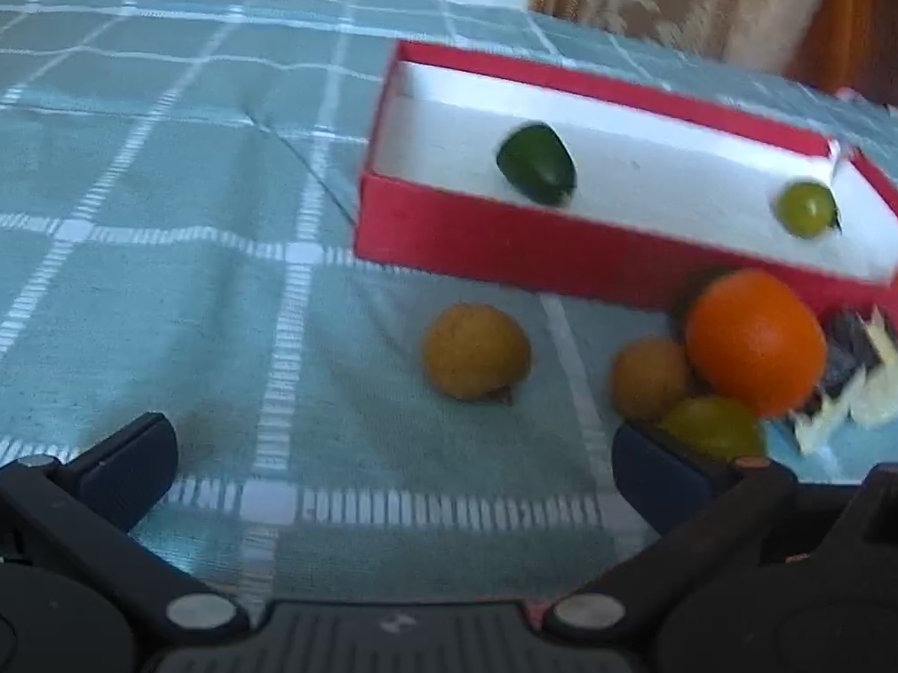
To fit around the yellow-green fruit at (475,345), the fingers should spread 30mm.
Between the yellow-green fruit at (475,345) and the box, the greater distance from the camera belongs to the box.
